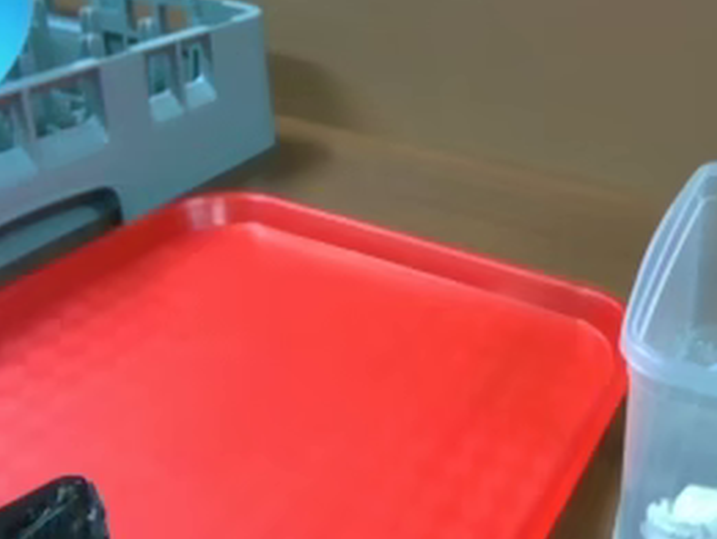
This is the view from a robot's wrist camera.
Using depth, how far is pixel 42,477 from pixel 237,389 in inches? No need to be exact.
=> Just about 3 inches.
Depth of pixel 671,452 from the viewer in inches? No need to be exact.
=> I'd say 11 inches.
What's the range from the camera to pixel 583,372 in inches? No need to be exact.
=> The depth is 17 inches.
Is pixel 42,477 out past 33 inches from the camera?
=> No.
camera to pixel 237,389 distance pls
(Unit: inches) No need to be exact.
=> I'd estimate 17 inches.
